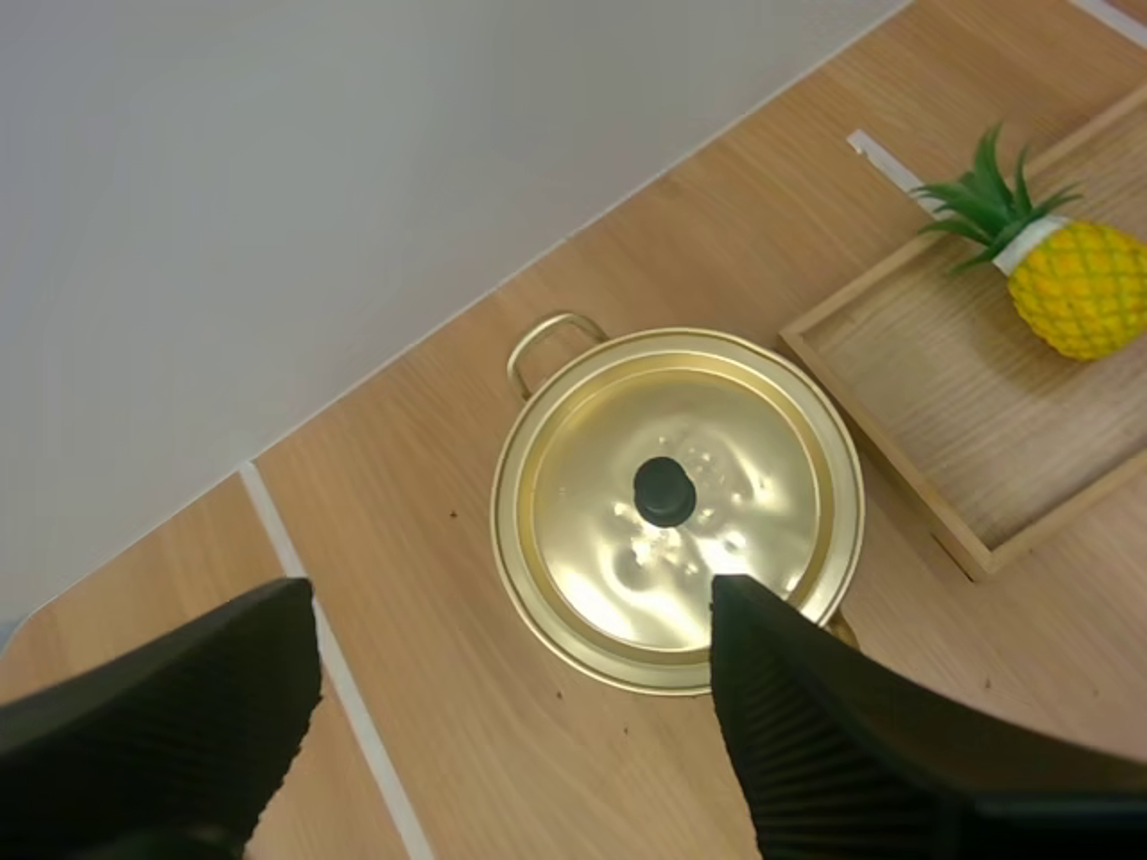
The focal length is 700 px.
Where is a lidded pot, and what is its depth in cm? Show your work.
Pixel: (678, 502)
Edges: (494, 487), (861, 536)
Apparent size = sqrt((861 - 494)^2 + (536 - 487)^2) = 370 px
Real size ≈ 16.8 cm
Depth = focal length * real size / apparent size = 700 * 16.8 / 370 = 31.8 cm
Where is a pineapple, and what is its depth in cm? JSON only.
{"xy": [1076, 287], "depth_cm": 31.9}
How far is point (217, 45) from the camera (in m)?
0.25
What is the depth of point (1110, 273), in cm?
31.3
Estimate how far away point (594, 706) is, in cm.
36.7
